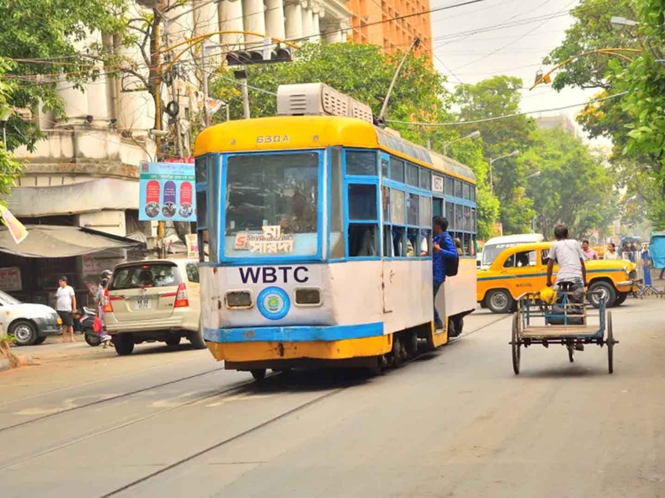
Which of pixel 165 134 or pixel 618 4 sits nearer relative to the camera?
pixel 165 134

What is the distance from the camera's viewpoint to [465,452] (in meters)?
8.44

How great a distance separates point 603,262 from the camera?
29200 mm

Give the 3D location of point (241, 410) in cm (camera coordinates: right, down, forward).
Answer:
(-94, 167, 1155)

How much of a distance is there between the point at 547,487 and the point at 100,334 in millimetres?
20504

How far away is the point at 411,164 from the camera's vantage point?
1536cm

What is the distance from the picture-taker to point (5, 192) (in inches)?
832

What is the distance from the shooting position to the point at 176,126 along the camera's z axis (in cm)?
3213

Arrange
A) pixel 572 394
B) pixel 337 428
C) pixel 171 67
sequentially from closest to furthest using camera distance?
1. pixel 337 428
2. pixel 572 394
3. pixel 171 67

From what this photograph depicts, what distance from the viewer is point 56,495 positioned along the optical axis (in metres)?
7.47

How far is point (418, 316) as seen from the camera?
15742 mm

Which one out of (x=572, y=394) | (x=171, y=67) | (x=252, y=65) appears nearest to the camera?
(x=572, y=394)

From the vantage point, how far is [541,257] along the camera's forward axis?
29654mm

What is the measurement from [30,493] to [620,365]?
30.5ft

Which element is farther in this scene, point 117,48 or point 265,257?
point 117,48

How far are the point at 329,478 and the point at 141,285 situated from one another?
14.4 metres

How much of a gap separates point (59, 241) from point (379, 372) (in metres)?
19.4

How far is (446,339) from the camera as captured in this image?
17.9 m

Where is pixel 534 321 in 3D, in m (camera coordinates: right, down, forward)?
(4.70, 1.69, 26.00)

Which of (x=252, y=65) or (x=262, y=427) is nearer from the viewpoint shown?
(x=262, y=427)

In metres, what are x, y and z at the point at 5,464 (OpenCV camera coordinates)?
(-2.62, 1.73, 8.96)

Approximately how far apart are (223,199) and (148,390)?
9.74 ft

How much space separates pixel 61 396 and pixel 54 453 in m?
5.35
